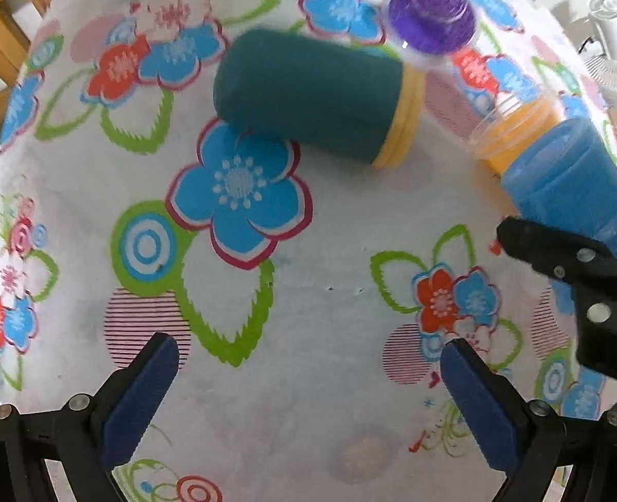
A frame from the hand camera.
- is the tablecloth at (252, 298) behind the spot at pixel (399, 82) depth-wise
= Yes.
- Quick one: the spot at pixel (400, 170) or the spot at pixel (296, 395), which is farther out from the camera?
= spot at pixel (400, 170)
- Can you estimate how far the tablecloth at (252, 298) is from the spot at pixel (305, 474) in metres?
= 0.116
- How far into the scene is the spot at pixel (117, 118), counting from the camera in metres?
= 0.179
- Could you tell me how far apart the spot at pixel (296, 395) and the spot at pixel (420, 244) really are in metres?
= 0.117
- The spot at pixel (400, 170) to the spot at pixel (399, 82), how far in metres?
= 0.066
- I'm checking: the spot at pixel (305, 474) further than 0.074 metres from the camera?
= Yes.
